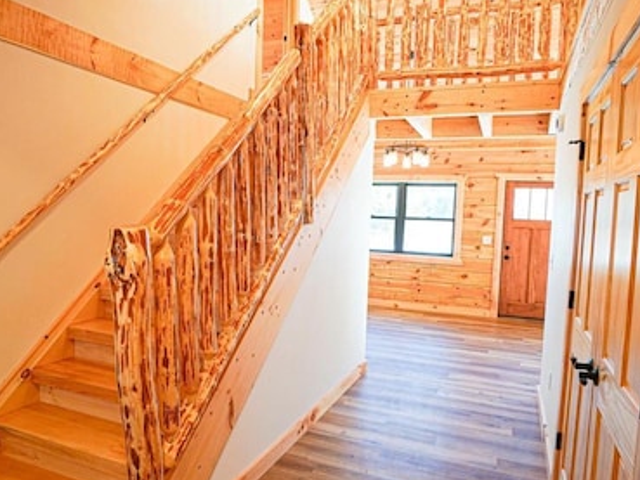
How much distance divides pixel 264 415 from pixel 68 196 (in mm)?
1707

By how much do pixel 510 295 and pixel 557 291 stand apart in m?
4.71

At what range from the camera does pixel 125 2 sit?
3109mm

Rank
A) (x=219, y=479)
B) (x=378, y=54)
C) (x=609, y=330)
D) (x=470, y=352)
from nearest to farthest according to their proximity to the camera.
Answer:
(x=609, y=330) < (x=219, y=479) < (x=378, y=54) < (x=470, y=352)

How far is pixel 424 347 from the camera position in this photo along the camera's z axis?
18.4 feet

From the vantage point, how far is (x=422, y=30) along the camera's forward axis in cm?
430

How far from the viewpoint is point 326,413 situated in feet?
11.6

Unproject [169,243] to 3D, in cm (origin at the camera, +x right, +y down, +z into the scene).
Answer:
(-55, 1, 170)

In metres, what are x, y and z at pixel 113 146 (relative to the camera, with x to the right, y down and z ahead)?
(-1.30, -0.58, 2.95)

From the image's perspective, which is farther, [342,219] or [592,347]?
[342,219]

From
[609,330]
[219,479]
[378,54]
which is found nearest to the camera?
[609,330]

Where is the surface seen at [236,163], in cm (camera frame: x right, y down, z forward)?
(-37, -33, 206)

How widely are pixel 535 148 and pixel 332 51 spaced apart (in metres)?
5.12

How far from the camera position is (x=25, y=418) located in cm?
233

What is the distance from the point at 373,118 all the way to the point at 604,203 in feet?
8.45

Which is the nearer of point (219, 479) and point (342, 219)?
point (219, 479)

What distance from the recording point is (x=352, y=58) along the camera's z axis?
11.6ft

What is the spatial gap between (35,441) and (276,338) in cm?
128

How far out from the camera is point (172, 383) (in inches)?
69.3

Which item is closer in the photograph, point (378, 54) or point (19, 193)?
point (19, 193)

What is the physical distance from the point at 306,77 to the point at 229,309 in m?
1.33

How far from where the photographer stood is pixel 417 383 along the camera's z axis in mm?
4344

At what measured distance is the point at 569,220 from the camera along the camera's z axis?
273 cm
